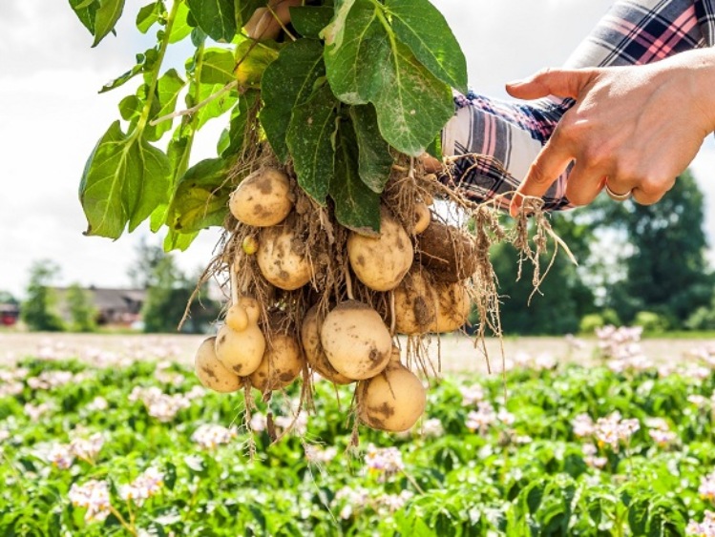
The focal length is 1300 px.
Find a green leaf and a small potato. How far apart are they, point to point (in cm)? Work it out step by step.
Green leaf: at (289, 89), depth ≈ 95.4 cm
Small potato: at (381, 255), depth ≈ 95.5 cm
Offset in the image plane ≈ 13.9 cm
Depth offset = 95.5 − 95.4 = 0.1 cm
Distance = √(offset in the image plane² + depth offset²) = √(13.9² + 0.1²) = 13.9 cm
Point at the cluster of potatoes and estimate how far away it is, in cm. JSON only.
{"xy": [350, 320], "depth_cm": 95.5}
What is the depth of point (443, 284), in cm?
97.2
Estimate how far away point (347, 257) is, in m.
0.962
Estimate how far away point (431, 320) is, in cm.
96.6
